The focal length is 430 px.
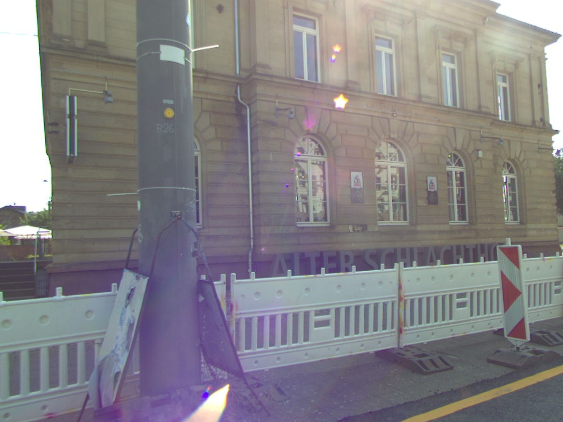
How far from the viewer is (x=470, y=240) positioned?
16155 millimetres

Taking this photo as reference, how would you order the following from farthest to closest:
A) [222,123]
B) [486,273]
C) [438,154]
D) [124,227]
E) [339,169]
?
[438,154] > [339,169] > [222,123] > [124,227] > [486,273]

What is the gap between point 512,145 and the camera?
18.7 m

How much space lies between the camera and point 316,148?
14131mm

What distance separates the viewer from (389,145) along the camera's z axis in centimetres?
1505

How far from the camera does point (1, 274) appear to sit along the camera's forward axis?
10.3 meters

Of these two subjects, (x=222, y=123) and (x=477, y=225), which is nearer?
(x=222, y=123)

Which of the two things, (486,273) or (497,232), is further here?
(497,232)

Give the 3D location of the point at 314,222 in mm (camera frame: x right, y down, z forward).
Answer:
(1026, 339, 13304)

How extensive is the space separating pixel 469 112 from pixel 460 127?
2.56 ft

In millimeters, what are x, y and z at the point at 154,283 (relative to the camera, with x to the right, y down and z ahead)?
(-3287, 1812, 10945)

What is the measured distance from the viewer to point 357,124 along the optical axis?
14006mm

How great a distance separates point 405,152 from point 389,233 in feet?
10.0

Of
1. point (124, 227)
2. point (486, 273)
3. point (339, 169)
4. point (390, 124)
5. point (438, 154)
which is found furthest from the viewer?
point (438, 154)

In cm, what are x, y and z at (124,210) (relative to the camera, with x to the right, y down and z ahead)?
(-401, -1, 1078)

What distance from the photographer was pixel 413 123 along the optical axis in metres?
15.2

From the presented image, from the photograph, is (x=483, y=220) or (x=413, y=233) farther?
(x=483, y=220)

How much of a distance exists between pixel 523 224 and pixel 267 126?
13.0m

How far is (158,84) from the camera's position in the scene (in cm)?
322

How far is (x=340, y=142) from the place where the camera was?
536 inches

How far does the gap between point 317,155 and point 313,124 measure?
955 millimetres

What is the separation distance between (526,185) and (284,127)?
12.6 meters

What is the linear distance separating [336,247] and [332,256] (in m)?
0.33
